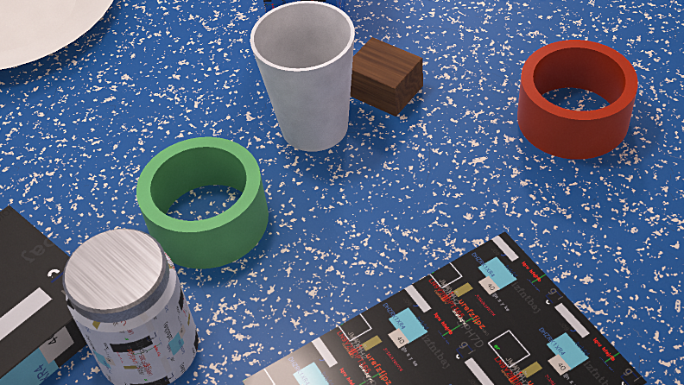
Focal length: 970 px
What depth would a depth sensor at the camera report for the book located at x=457, y=354 in cm? 67.5 cm.
How far are the cup located at x=313, y=90 and the book located at x=457, y=354 from each other in cm? Straight line: 24.0 cm.
i need the depth for the spot at x=316, y=206
In cm, please. Close to 80.2 cm.
Which of these two is further from the camera: the cup located at x=313, y=90, the spot at x=357, y=33? My answer is the spot at x=357, y=33.
Depth reading at the block located at x=385, y=76 in cm? 84.4 cm, roughly.
I need to know which of the spot at x=87, y=249 and the spot at x=590, y=44 is farther from the camera. The spot at x=590, y=44 lies farther out.
What is the distance between the camera and the spot at x=417, y=288 in cm? Roughly 71.2 cm from the viewpoint.
